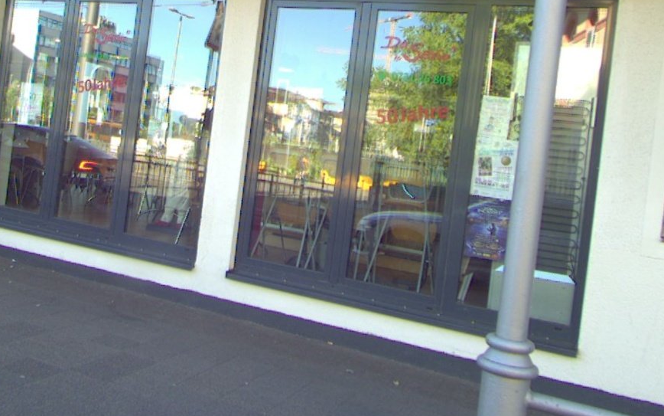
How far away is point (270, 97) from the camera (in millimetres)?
6532

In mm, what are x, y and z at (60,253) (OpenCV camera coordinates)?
(-2620, 438, 7013)

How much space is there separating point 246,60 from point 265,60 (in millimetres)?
160

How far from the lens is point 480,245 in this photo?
5.90 meters

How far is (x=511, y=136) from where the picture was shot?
19.4 ft

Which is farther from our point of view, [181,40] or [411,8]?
[181,40]

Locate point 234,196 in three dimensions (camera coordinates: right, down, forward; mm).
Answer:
(-840, -89, 6437)

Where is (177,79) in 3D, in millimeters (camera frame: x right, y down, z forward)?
(-3420, -2718, 16240)

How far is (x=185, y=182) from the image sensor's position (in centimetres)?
844

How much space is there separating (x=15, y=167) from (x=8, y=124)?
1189 millimetres

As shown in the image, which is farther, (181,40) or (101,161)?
(181,40)

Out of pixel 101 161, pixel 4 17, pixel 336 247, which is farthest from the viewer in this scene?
pixel 101 161

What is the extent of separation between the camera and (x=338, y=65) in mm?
16425

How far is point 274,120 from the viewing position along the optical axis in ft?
21.9

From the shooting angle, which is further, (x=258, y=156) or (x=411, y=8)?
(x=258, y=156)

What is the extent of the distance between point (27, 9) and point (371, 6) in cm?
391

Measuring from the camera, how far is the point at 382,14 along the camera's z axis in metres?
6.28

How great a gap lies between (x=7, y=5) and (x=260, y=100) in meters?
3.15

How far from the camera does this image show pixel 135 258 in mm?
6659

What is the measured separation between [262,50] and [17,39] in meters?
3.01

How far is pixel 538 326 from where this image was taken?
5740 mm

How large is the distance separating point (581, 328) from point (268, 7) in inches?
132

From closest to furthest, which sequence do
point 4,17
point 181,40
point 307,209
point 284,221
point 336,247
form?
point 336,247 < point 307,209 < point 4,17 < point 284,221 < point 181,40
